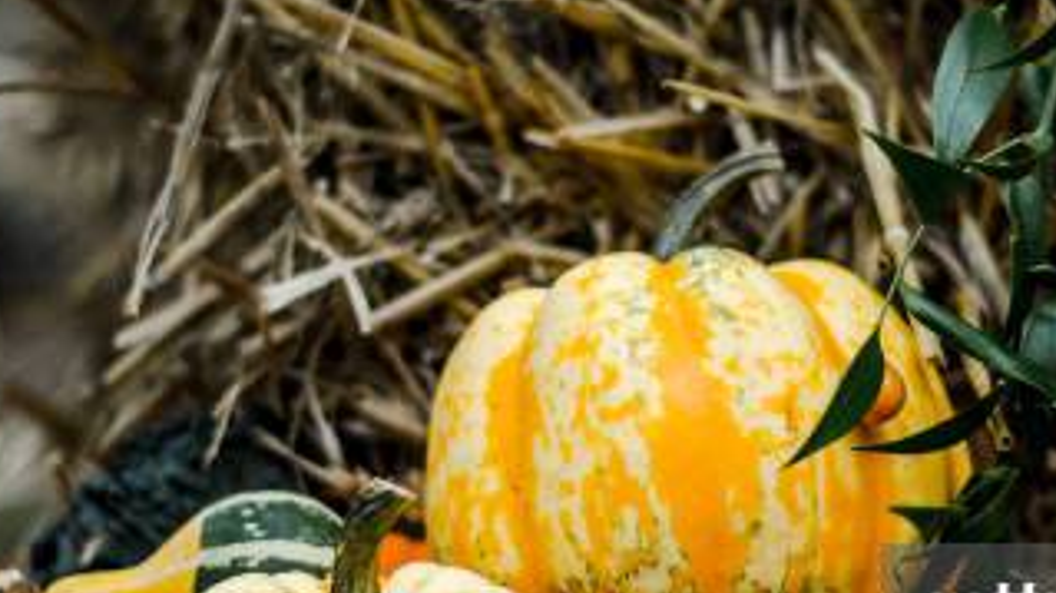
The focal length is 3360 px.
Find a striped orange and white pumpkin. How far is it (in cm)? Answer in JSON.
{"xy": [683, 468], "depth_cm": 101.3}
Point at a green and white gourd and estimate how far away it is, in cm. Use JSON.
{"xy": [193, 568], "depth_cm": 107.8}
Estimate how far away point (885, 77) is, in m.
1.16
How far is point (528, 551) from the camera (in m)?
1.04
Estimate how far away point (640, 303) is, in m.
1.04
